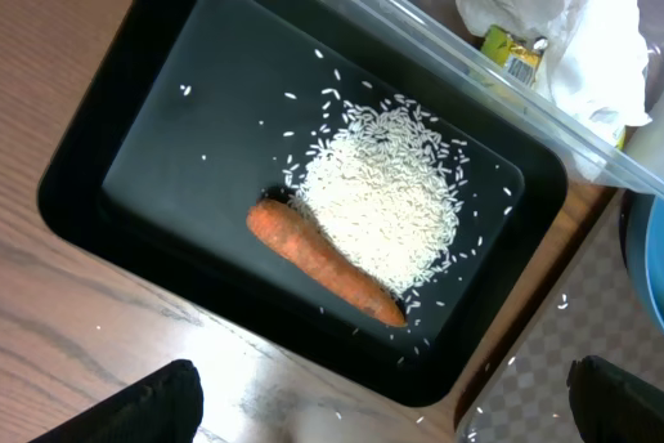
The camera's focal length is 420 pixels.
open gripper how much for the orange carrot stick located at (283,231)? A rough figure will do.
About 23 mm.
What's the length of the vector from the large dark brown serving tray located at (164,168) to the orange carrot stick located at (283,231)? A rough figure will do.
I'd say 92 mm.
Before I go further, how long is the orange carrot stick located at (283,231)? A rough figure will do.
123 mm or so.
